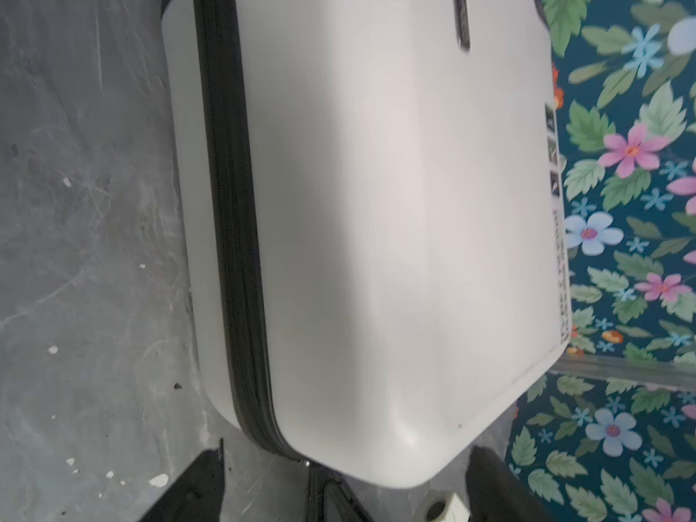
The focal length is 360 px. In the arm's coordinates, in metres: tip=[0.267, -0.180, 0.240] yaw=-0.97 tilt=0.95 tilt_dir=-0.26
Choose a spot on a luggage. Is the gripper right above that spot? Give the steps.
Luggage: pixel (358, 59)
Spot straight below the gripper: (103, 366)
Error right in the image ~ 0.036 m
Error up in the image ~ 0.137 m
Image right, in the arm's axes = (cos(yaw), sin(yaw)) = (cos(-0.97), sin(-0.97)) = (0.565, -0.825)
Image up, in the arm's axes = (-sin(yaw), cos(yaw)) = (0.825, 0.565)
Move = error right * image right + error up * image up = 0.036 * (0.565, -0.825) + 0.137 * (0.825, 0.565) = (0.133, 0.048) m
New position = tip + move = (0.267, -0.180) + (0.133, 0.048) = (0.400, -0.132) m
Length of the move = sqrt(0.133**2 + 0.048**2) = 0.141 m
Lined up (within 0.02 m)? 0.141 >= 0.02, so no
